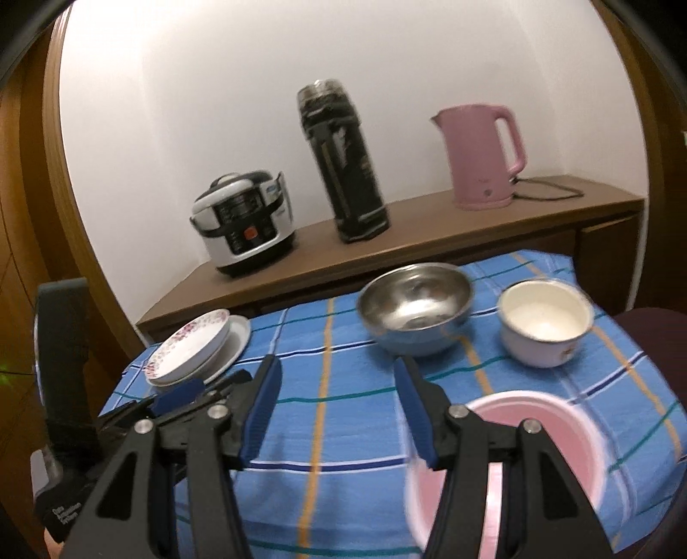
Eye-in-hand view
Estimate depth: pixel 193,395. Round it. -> About 0.18 meters
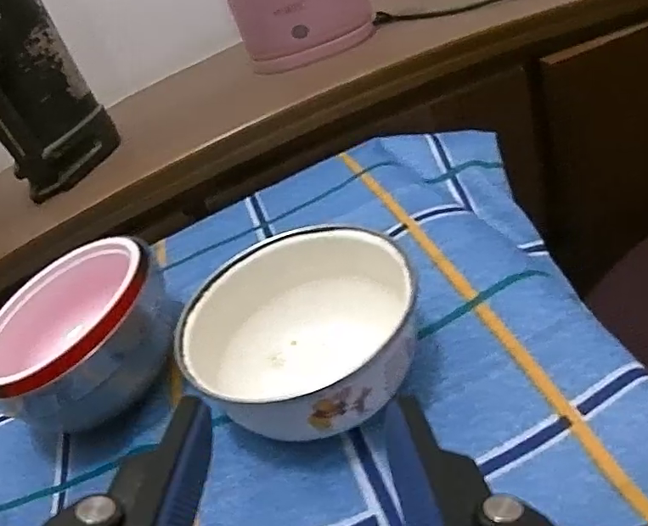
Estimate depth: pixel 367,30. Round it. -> About 0.51 meters
